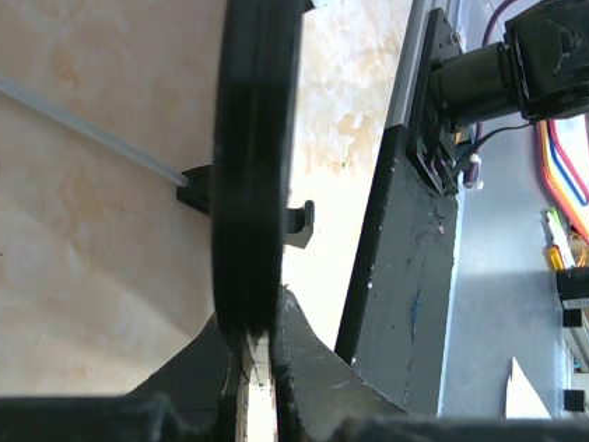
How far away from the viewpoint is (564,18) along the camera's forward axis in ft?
1.335

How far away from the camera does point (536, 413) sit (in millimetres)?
627

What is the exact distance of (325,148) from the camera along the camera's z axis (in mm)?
343

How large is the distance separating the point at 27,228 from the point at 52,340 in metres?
0.038

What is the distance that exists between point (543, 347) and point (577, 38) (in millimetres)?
434

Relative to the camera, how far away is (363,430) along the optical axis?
0.038 m

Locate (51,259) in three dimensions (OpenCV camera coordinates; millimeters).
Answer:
(-82, 13, 178)

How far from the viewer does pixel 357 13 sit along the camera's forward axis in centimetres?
41.1

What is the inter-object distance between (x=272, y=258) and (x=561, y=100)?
427 mm

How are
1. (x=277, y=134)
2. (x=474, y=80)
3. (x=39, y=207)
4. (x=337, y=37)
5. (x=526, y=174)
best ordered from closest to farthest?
1. (x=277, y=134)
2. (x=39, y=207)
3. (x=337, y=37)
4. (x=474, y=80)
5. (x=526, y=174)

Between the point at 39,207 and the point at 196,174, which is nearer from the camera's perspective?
the point at 39,207

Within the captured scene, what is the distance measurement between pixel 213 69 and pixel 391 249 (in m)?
0.188

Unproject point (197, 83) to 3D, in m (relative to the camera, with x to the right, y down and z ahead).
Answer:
(-0.045, -0.064, 0.254)

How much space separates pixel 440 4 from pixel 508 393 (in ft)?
1.306

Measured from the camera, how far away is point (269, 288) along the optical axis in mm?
68

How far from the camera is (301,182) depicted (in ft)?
1.031

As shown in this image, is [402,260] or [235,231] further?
[402,260]

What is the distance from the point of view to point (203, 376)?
0.288ft

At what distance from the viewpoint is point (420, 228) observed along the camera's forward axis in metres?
0.434

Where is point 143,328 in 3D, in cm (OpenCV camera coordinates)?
(-5.8, 4.1, 20.6)

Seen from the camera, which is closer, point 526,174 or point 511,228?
point 511,228

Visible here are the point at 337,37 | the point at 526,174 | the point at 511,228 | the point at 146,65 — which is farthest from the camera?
the point at 526,174

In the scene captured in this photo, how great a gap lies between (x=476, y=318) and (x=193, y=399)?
1.547 ft
